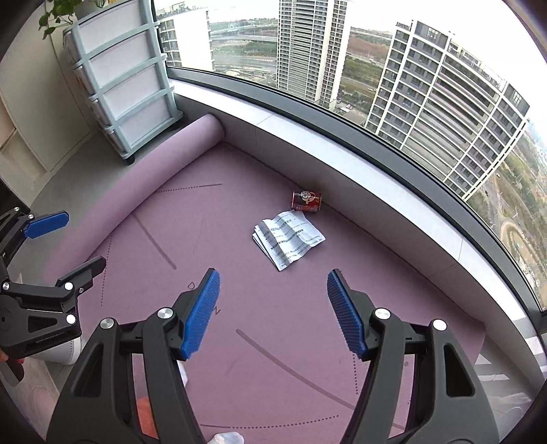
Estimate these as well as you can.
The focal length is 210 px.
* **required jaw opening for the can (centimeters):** 9.5
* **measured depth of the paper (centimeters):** 64.0
